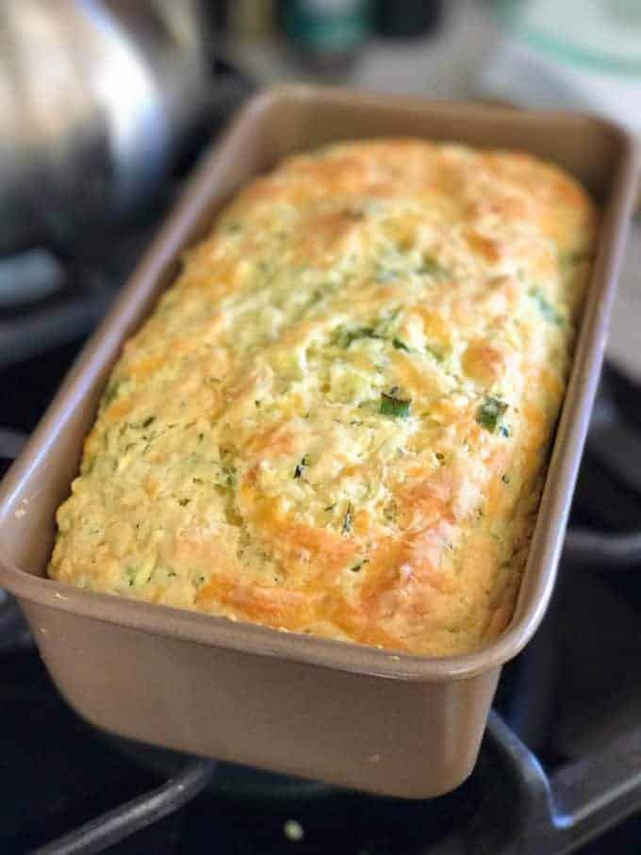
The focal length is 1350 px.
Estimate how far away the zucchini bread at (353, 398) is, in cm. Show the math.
Endpoints: (373, 141), (274, 629)
Real size: about 13.0 cm
Apparent size = sqrt((373 - 274)^2 + (629 - 141)^2) = 498 px
Depth = focal length * real size / apparent size = 1350 * 13.0 / 498 = 35.2 cm
